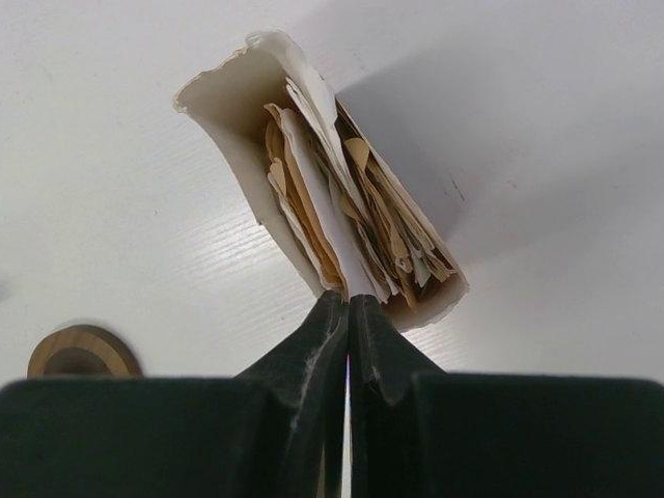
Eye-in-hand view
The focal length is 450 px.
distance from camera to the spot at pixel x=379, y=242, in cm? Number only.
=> 19.6
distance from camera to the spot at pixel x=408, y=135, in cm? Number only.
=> 30.1
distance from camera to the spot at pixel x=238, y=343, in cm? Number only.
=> 35.2
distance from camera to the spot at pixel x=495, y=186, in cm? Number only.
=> 29.3
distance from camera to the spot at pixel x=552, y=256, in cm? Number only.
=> 29.2
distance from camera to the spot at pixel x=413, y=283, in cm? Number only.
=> 19.9
